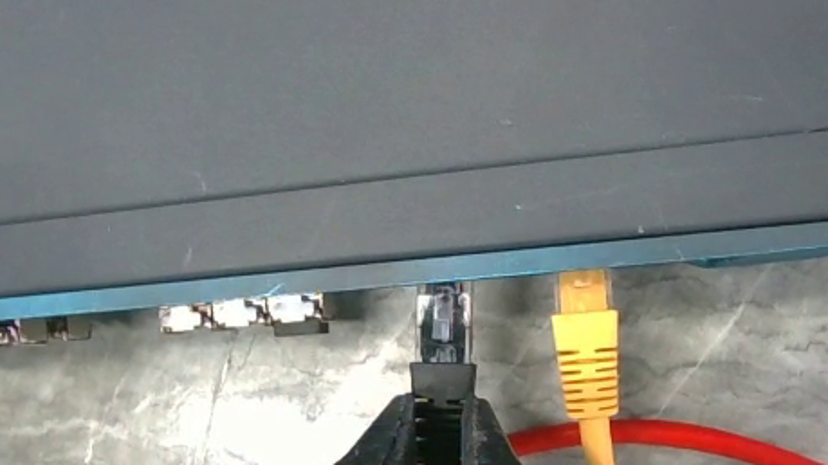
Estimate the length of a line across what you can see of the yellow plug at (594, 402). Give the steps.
Real size ≈ 1.1 cm
Edges: (564, 404), (617, 402)
Size in pixels = √((617 − 564)² + (404 − 402)²) = 53 px
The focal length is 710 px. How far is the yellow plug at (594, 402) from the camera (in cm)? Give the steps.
Depth = focal length × real size ÷ size in pixels = 710 × 1.1 ÷ 53 = 14.7 cm
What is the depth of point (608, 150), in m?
0.130
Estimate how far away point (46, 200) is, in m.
0.150
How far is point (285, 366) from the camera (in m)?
0.188
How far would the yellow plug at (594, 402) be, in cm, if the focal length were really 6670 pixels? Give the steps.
Depth = focal length × real size ÷ size in pixels = 6670 × 1.1 ÷ 53 = 138.4 cm
